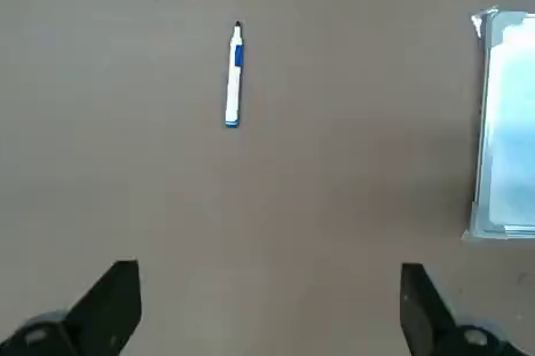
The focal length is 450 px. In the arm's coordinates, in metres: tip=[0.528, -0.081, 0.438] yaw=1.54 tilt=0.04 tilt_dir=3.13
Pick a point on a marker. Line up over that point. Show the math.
Marker: at (237, 44)
Where the gripper would land: (296, 135)
Offset right in the image ≈ -0.074 m
Offset up in the image ≈ 0.120 m
Image right, in the arm's axes = (cos(yaw), sin(yaw)) = (cos(1.54), sin(1.54)) = (0.031, 1.000)
Image up, in the arm's axes = (-sin(yaw), cos(yaw)) = (-1.000, 0.031)
Move = offset right × image right + offset up × image up = -0.074 × (0.031, 1.000) + 0.120 × (-1.000, 0.031) = (-0.122, -0.070) m
New position = tip + move = (0.528, -0.081) + (-0.122, -0.070) = (0.406, -0.151) m
Distance to move = √((-0.122)² + (-0.070)²) = 0.141 m
Already lined up (within 0.02 m)? 0.141 ≥ 0.02, so no
